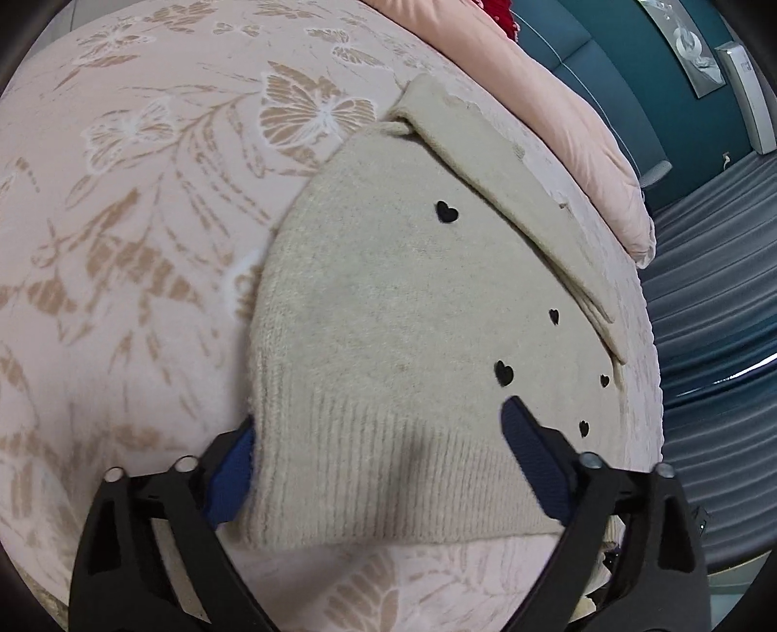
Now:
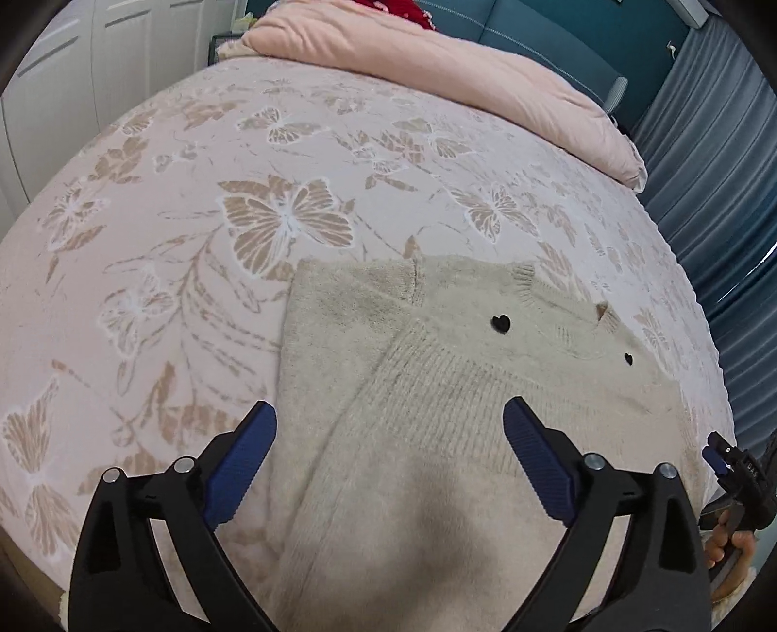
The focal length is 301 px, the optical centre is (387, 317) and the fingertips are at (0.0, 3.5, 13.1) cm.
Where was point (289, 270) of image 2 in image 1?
[310, 156]
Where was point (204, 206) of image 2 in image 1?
[247, 73]
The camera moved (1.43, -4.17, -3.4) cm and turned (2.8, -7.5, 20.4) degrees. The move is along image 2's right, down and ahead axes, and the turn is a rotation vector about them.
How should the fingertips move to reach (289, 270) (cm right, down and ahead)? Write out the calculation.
Match in image 1: (310, 156)
Lens distortion: too large to triangulate
Depth ~ 22.0 cm
Right of the camera ~ -7.5 cm
Down from the camera ~ -3.6 cm
From the fingertips = (right, down, depth) - fingertips = (-7.5, -3.6, 22.0) - (0.0, 3.5, 13.1) = (-7.5, -7.1, 8.9) cm
Between the fingers? no
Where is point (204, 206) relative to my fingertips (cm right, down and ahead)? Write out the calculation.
Match in image 1: (247, 73)
Lens distortion: too large to triangulate
Depth ~ 22.4 cm
Right of the camera ~ -16.7 cm
Down from the camera ~ -10.1 cm
From the fingertips = (right, down, depth) - fingertips = (-16.7, -10.1, 22.4) - (0.0, 3.5, 13.1) = (-16.7, -13.6, 9.3) cm
Between the fingers? no
